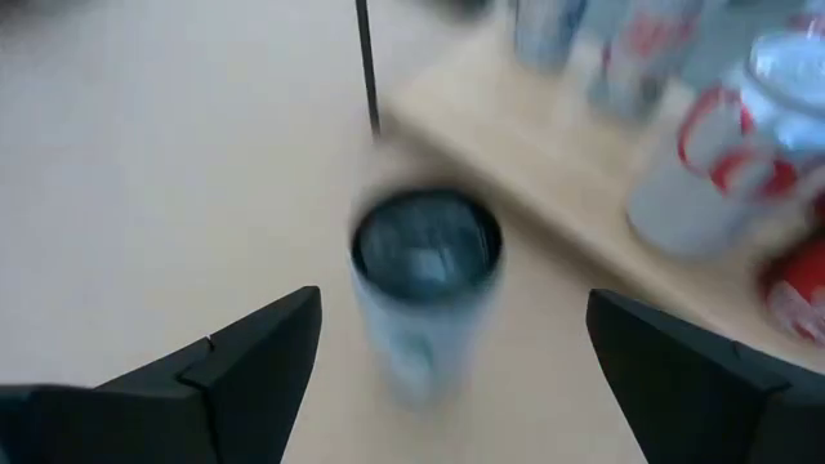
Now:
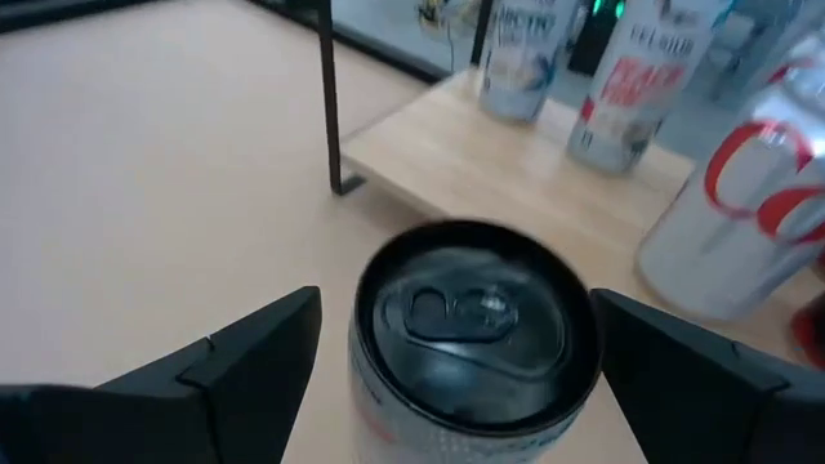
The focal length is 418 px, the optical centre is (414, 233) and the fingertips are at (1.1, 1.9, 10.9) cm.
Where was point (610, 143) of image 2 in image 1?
[624, 94]
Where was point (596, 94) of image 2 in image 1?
[614, 47]
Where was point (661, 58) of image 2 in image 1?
[674, 15]
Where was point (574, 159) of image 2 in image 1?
[594, 106]
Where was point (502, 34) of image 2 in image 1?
out of view
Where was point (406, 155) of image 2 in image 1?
[442, 103]
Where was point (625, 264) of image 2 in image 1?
[616, 207]
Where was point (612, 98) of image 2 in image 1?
[627, 52]
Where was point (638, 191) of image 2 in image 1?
[652, 134]
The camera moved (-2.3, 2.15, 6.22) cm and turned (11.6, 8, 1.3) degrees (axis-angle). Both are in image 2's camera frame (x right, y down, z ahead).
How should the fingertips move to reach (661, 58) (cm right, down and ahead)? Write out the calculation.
In image 1: (674, 15)
Lens distortion: small
Corrected for the turn = (674, 15) rotated by (-11.6, -8, -1.3) degrees = (580, 120)
Shift in x = 580 - 661 = -81 px
Pixels from centre = 580 - 414 = 166 px
Depth = (focal length * move right - pixels from centre * move ahead) / shift = (418 * (-2.3) - 166 * 6.22) / (-81) = (-961.4 - 1032.52) / (-81) = -1993.92 / (-81) = 24.6 cm
Right of the camera: about 14.7 cm
Down from the camera: about -10.4 cm
From the fingertips = (right, down, depth) - fingertips = (14.7, -10.4, 24.6) - (1.1, 1.9, 10.9) = (13.6, -12.3, 13.7) cm
Between the fingers? no
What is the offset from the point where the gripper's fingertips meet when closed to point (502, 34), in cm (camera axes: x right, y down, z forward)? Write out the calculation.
In image 1: out of view, so can't triangulate
Depth by eye: about 31.2 cm
Right of the camera = (x - centre x) * depth / focal length = (502 - 414) * 31.2 / 418 = 6.6 cm
Down from the camera = (y - centre y) * depth / focal length = (34 - 233) * 31.2 / 418 = -14.9 cm
From the fingertips = (right, down, depth) - fingertips = (6.6, -14.9, 31.2) - (1.1, 1.9, 10.9) = (5.5, -16.8, 20.3) cm
Between the fingers? no
